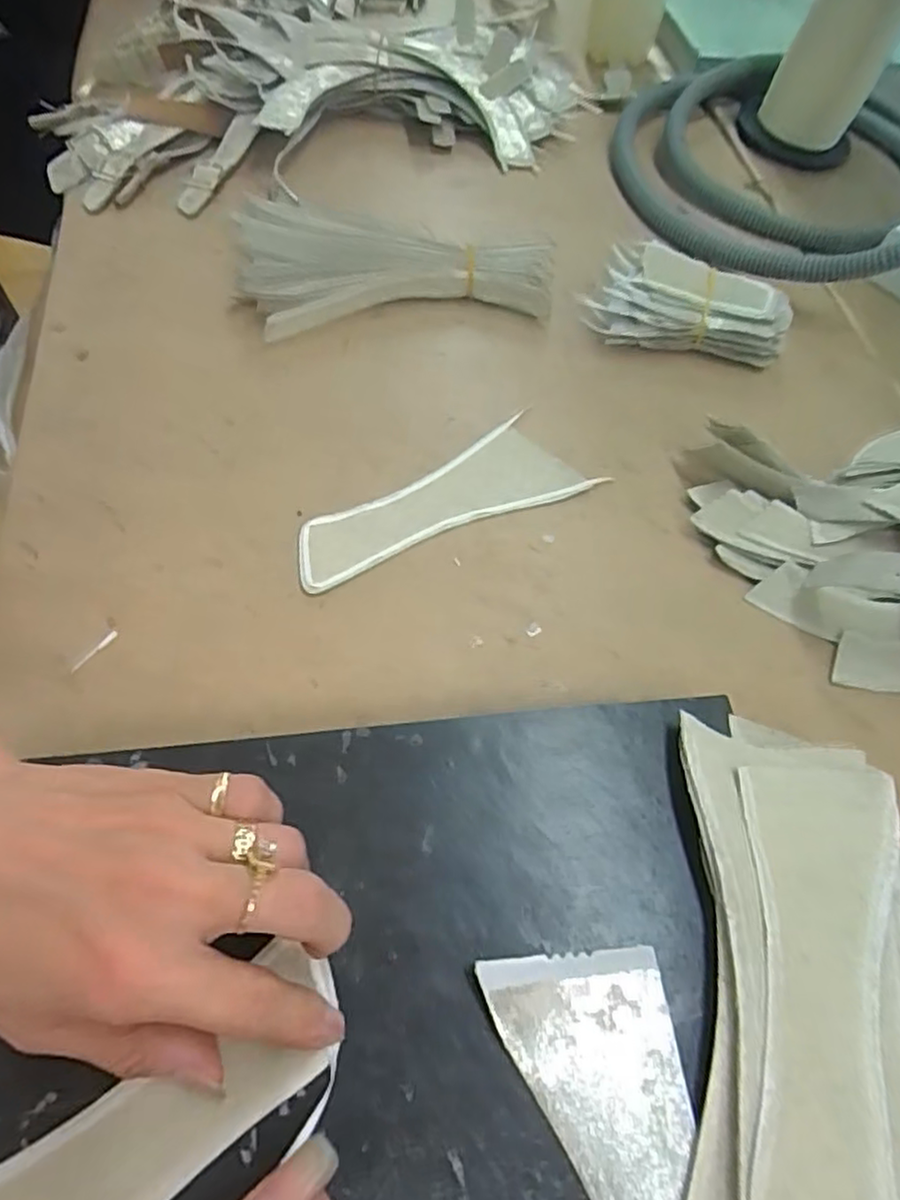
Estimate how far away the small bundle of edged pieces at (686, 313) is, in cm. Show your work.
Endpoints: (584, 295), (789, 328)
True size ~ 13.4 cm
Size in the image = sqrt((789 - 584)**2 + (328 - 295)**2) = 208 px
Focal length ~ 670 px
Distance = focal length * true size / size in the image = 670 * 13.4 / 208 = 43.2 cm
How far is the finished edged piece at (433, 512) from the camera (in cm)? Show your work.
Endpoints: (306, 593), (610, 478)
True size ~ 17.3 cm
Size in the image = sqrt((610 - 306)**2 + (593 - 478)**2) = 325 px
Distance = focal length * true size / size in the image = 670 * 17.3 / 325 = 35.7 cm
